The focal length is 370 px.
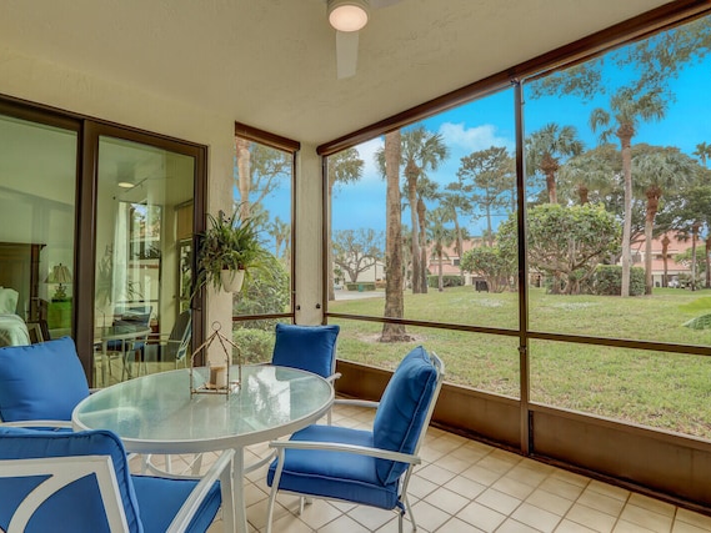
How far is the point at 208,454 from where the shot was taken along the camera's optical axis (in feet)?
9.10

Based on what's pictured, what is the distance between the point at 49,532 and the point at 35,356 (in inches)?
55.2

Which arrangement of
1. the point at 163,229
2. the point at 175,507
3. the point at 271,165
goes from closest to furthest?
1. the point at 175,507
2. the point at 163,229
3. the point at 271,165

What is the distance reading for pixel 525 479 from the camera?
8.29 ft

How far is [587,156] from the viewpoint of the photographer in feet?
9.29

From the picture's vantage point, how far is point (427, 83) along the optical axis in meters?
3.15

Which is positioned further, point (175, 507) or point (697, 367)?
point (697, 367)

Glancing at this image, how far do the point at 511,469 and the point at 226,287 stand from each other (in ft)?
8.85

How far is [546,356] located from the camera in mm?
2909

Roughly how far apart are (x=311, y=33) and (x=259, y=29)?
339mm

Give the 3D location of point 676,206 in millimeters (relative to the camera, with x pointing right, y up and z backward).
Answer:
(2042, 382, -2481)

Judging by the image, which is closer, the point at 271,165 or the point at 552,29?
the point at 552,29

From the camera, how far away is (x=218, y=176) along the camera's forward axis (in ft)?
11.9

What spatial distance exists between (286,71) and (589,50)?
2.16 meters

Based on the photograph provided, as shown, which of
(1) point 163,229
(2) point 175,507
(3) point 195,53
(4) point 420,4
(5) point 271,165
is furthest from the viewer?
(5) point 271,165

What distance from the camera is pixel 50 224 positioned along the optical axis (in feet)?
9.03

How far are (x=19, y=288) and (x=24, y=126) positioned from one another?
1.21 meters

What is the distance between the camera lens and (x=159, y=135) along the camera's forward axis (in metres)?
3.28

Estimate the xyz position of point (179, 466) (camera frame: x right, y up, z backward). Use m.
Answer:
(-1.26, -1.43, -2.61)

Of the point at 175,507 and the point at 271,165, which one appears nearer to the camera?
the point at 175,507

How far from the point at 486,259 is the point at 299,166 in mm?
2450

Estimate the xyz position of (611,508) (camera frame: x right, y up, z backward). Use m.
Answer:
(1.47, -1.40, -2.23)

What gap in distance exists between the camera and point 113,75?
2897mm
